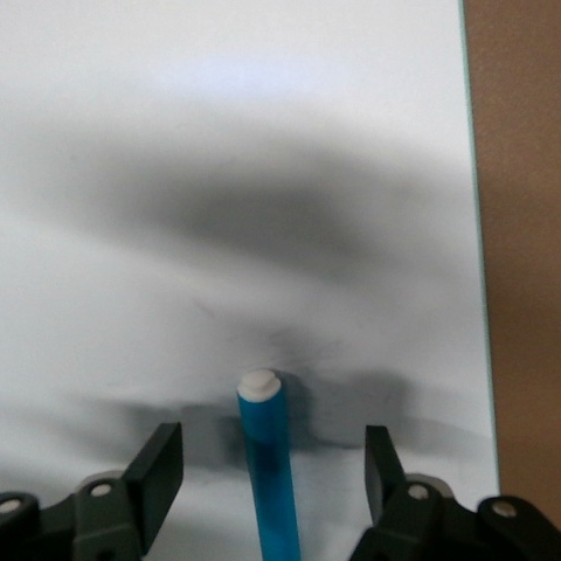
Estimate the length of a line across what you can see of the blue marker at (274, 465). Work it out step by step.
Actual span ≈ 1.5 cm
Edges: (248, 468), (290, 464)
Apparent span = √((290 - 248)² + (468 - 464)²) = 42 px
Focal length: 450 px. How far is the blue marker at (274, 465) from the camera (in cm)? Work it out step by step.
Depth = focal length · actual span / apparent span = 450 · 1.5 / 42 = 16.1 cm
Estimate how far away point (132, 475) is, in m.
0.121
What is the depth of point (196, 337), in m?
0.160
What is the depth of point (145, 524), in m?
0.120
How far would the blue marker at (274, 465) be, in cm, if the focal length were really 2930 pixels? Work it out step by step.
Depth = focal length · actual span / apparent span = 2930 · 1.5 / 42 = 104.6 cm
